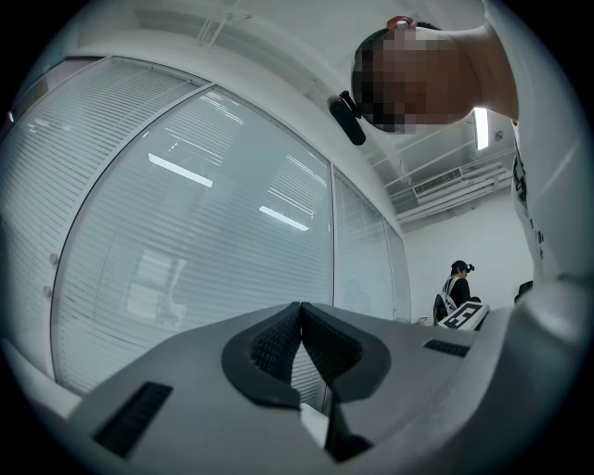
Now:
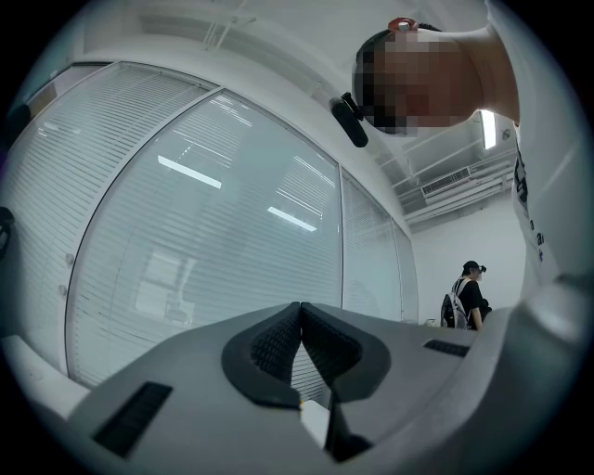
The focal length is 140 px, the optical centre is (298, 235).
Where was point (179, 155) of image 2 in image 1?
[166, 151]
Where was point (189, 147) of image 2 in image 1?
[177, 143]
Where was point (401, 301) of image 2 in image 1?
[393, 299]
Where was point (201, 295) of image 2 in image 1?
[191, 297]
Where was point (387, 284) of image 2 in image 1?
[379, 283]
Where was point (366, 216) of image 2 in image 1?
[358, 216]
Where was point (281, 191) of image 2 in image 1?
[273, 190]
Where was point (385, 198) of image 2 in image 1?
[377, 197]
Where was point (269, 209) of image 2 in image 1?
[260, 208]
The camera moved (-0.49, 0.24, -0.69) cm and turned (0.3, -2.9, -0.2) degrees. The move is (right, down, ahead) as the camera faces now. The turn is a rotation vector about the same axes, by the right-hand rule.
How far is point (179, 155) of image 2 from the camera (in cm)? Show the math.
Same point in image 1: (166, 151)
Lens distortion: too large to triangulate
Depth: about 38.3 cm
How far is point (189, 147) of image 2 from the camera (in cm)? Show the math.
Same point in image 1: (177, 143)
Lens distortion: too large to triangulate
Depth: about 41.3 cm
